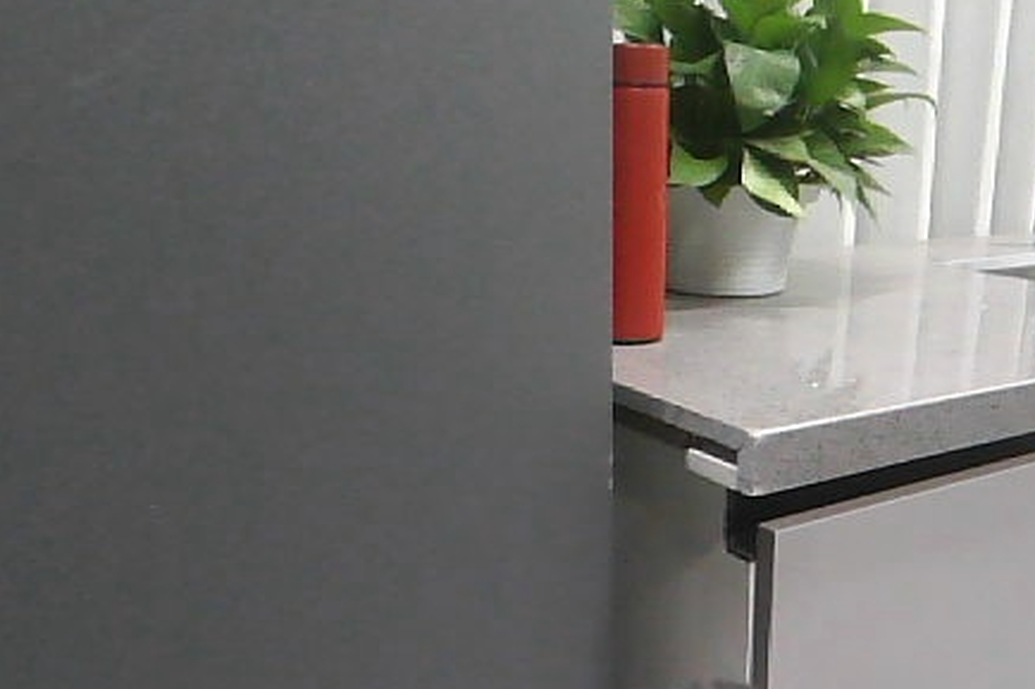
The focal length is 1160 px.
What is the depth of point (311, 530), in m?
0.477
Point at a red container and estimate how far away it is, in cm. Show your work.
Position in the image: (640, 258)
Edges: (641, 44), (641, 342)
Span in pixels = 342 - 44 = 298 px
Physical span ~ 23.4 cm
Distance = focal length * physical span / span in pixels = 1160 * 23.4 / 298 = 91.1 cm
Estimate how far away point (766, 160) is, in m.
1.097
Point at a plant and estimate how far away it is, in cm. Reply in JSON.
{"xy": [776, 96], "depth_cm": 105.8}
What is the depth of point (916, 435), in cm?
79.5
